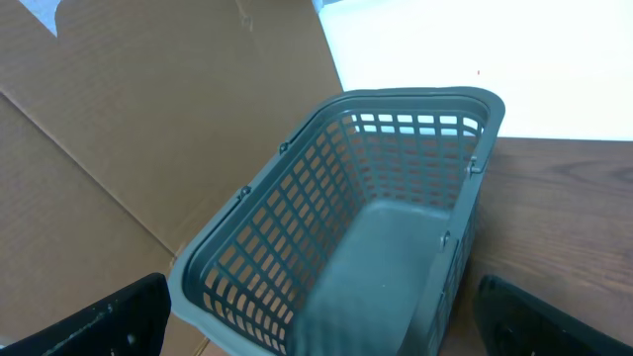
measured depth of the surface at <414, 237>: 615mm
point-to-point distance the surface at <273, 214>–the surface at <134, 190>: 208mm
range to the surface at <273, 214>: 481mm
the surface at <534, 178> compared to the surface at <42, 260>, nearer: the surface at <42, 260>
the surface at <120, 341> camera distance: 78mm
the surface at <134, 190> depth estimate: 471mm
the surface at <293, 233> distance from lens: 526mm
